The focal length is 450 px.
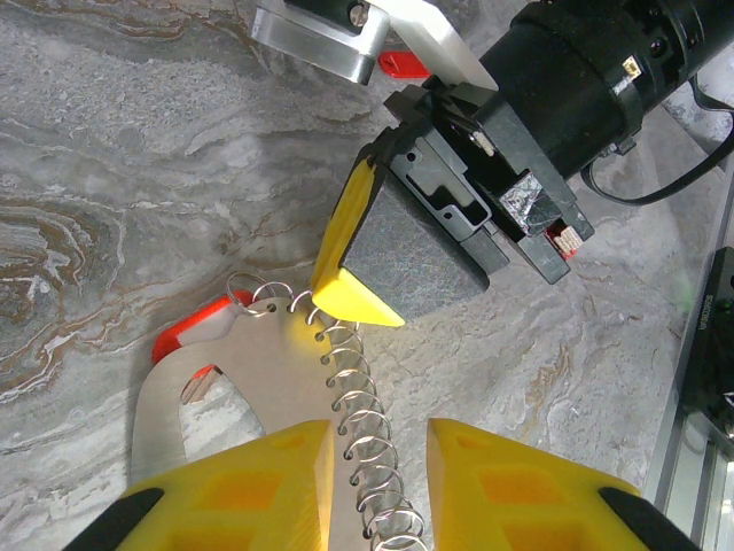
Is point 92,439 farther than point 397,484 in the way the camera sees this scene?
No

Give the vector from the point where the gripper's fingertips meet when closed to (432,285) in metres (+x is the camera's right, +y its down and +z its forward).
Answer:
(0.021, -0.032, 0.073)

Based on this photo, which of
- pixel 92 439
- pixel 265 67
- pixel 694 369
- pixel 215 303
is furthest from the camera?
pixel 694 369

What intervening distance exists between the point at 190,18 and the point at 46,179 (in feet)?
0.418

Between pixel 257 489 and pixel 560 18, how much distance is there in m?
0.162

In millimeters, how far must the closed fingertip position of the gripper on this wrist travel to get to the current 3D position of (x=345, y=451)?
104

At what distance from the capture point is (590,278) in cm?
31.0

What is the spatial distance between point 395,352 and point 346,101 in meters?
0.157

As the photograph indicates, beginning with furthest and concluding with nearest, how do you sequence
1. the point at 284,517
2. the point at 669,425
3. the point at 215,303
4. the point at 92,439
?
the point at 669,425, the point at 215,303, the point at 92,439, the point at 284,517

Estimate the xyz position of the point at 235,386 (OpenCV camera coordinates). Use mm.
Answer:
(-55, 44, 180)

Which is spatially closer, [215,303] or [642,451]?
[215,303]

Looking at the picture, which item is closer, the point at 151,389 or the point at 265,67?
the point at 151,389

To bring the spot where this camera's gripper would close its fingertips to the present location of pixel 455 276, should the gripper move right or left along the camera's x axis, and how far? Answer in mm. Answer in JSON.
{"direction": "right", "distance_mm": 29}

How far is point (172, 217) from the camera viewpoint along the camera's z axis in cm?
19.7

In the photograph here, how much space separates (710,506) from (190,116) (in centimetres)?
37.3

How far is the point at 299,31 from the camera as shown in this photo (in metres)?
0.133

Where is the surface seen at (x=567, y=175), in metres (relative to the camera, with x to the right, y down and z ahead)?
(0.069, -0.036, 0.160)

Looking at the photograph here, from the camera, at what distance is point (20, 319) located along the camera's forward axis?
0.518 feet

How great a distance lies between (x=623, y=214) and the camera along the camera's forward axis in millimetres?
363

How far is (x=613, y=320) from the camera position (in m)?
0.302

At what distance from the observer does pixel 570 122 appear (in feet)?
0.487

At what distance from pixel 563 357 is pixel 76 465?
245mm

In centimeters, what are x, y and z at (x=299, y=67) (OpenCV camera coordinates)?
(-4.4, -12.6, 26.9)

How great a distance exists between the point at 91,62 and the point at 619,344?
0.342 metres

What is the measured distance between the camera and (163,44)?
233mm

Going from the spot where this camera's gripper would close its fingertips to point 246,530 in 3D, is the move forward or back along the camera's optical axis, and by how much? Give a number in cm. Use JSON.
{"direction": "back", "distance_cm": 3.5}

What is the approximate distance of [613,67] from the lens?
5.62 inches
